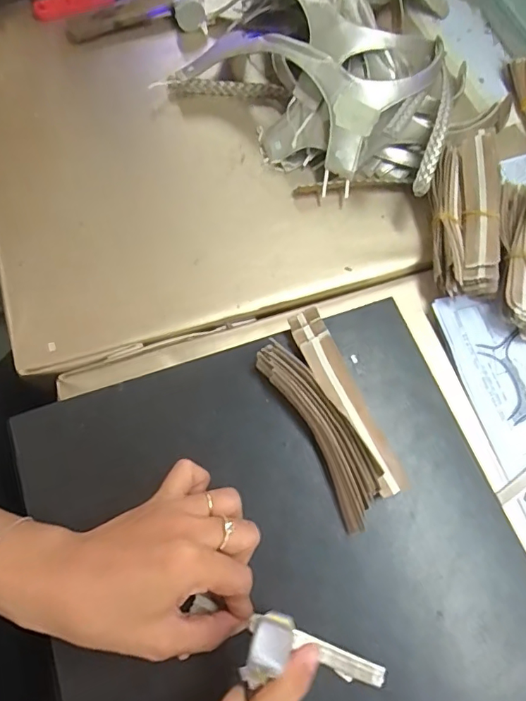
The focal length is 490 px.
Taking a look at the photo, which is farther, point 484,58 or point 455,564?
point 484,58

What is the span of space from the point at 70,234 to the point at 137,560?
0.29m

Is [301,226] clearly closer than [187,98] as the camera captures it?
Yes

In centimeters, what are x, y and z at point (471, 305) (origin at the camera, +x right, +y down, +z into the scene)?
(17.7, -3.8, 41.1)

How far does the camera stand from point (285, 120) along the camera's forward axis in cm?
44.9

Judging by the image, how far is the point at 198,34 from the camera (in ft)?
1.68

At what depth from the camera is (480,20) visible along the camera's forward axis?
0.54 metres

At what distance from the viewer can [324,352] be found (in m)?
0.36

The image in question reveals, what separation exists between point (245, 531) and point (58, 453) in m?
0.15

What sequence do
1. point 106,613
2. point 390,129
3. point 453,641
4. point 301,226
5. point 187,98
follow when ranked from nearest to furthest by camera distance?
point 106,613
point 453,641
point 390,129
point 301,226
point 187,98

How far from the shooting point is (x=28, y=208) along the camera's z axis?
0.45 m

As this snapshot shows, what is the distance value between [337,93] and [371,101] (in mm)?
30

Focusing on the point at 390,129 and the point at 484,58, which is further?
the point at 484,58

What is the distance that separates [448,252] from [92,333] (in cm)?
29.4

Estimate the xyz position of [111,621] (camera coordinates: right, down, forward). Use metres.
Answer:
(-0.079, 0.141, 0.255)

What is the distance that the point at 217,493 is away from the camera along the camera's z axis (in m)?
0.31

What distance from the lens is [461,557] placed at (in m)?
0.32

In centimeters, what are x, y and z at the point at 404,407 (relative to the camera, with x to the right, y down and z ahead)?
(10.5, 4.2, 36.1)

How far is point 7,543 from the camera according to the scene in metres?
0.27

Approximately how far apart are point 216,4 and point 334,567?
22.45 inches

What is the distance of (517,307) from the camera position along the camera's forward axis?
0.38 m

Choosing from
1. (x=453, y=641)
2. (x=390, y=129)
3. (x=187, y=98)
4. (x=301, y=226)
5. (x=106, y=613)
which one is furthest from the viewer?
(x=187, y=98)

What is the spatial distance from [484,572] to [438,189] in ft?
0.97
